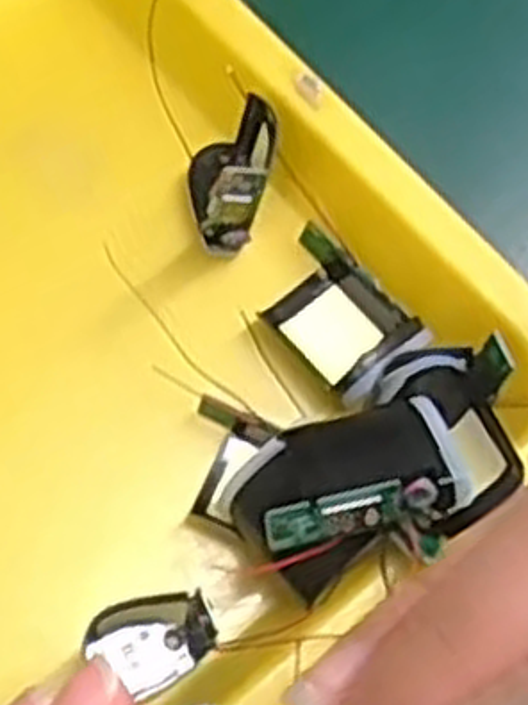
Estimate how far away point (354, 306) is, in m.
0.361
